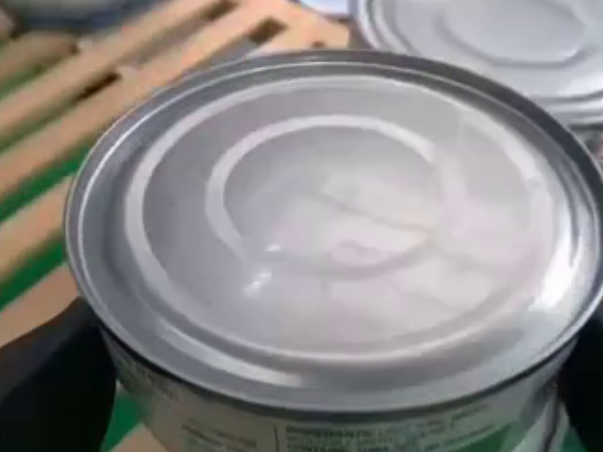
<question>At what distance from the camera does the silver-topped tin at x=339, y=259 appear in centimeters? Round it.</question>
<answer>9cm</answer>
